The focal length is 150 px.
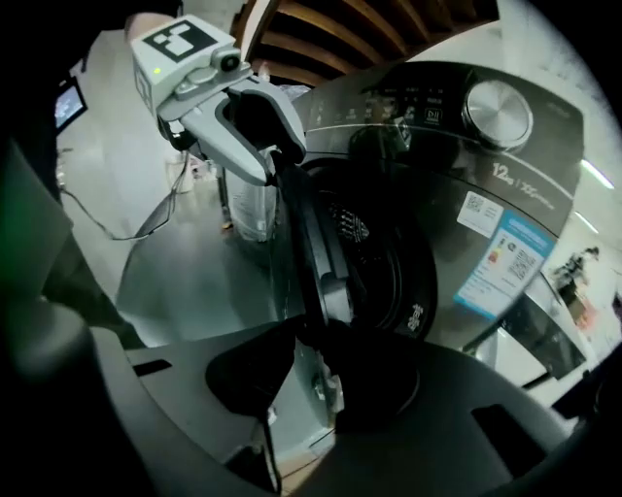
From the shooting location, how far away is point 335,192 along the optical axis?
9.61 inches

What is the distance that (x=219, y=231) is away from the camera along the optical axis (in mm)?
1428

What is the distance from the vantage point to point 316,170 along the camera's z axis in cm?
26.1

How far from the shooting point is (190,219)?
1636 millimetres

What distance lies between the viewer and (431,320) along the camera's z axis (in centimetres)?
15.7

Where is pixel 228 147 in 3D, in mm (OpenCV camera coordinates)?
(-71, -85, 97)

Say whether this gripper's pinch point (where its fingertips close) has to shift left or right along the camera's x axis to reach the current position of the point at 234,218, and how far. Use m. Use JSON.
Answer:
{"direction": "left", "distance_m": 0.546}

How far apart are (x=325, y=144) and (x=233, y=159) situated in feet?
0.593

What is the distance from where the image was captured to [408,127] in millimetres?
115

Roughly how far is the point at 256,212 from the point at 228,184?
42.9 centimetres

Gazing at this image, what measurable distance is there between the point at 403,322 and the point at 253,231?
0.863 m

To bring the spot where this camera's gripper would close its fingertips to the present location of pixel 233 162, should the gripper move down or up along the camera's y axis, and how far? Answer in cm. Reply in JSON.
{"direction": "up", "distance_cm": 12.6}

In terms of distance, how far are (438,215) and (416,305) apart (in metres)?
0.132

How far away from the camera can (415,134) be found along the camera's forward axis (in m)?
0.112

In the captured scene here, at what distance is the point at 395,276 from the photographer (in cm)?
20.4

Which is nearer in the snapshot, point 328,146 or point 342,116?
point 342,116

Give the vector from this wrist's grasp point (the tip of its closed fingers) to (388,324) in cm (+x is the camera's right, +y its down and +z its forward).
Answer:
(14.6, 8.8, 13.3)

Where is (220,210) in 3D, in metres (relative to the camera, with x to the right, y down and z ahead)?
(-1.341, -0.565, 1.856)

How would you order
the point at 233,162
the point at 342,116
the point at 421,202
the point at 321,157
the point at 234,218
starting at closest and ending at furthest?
the point at 233,162, the point at 421,202, the point at 342,116, the point at 321,157, the point at 234,218

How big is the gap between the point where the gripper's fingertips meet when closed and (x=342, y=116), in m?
0.266

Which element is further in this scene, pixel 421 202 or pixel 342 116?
pixel 342 116

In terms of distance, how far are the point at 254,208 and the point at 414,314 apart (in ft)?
2.776

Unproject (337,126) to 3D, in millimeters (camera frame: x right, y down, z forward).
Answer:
(37, -191, 186)

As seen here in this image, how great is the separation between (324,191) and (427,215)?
183 millimetres

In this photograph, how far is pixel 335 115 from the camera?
0.182 meters

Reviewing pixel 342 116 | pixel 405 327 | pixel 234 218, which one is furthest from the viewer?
pixel 234 218
